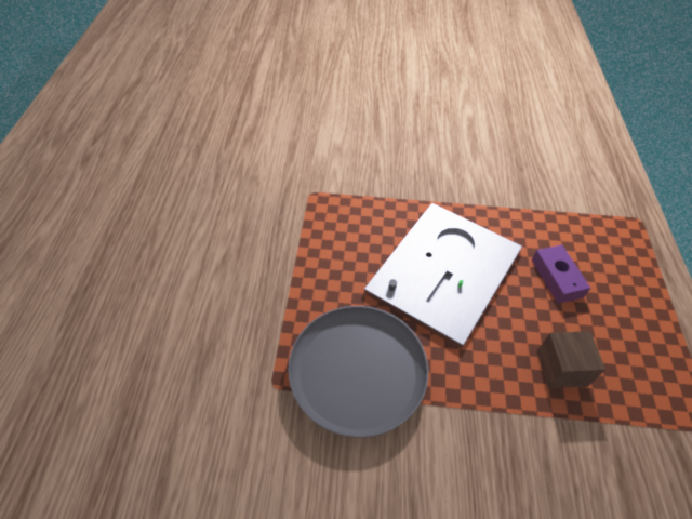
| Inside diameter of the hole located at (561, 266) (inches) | 0.7 |
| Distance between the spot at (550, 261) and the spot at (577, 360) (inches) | 5.4 |
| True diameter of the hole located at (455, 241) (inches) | 1.8 |
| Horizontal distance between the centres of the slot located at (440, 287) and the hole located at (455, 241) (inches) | 2.8 |
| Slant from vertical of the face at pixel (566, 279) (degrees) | 90 |
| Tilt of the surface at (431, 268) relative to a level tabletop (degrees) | 0 |
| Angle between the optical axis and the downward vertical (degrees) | 37 |
